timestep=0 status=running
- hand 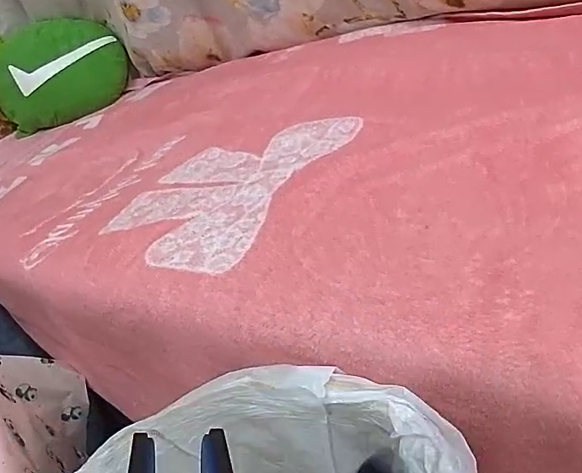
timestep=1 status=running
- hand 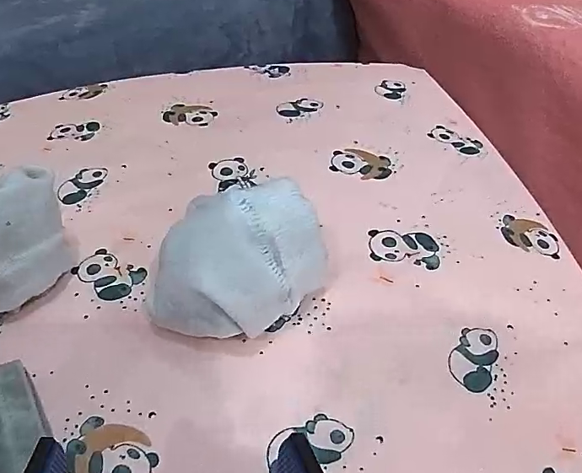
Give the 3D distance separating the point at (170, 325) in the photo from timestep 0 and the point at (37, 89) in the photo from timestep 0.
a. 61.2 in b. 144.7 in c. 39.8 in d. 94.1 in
c
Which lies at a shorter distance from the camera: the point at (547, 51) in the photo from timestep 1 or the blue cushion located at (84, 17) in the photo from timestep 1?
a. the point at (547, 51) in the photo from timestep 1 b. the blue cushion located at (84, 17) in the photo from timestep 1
a
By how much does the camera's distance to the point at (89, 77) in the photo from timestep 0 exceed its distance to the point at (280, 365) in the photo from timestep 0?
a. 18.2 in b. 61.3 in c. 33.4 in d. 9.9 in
c
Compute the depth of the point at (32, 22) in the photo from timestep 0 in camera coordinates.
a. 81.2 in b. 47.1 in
b
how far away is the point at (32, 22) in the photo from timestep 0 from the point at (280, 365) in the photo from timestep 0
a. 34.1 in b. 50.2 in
b
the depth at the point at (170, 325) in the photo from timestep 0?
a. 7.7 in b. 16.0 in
b
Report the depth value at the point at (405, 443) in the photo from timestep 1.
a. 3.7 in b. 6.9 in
b
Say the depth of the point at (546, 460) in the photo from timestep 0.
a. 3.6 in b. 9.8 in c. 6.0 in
b
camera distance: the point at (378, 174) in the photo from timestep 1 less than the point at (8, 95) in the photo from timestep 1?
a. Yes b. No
a
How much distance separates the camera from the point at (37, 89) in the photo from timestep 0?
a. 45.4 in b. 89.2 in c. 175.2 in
a
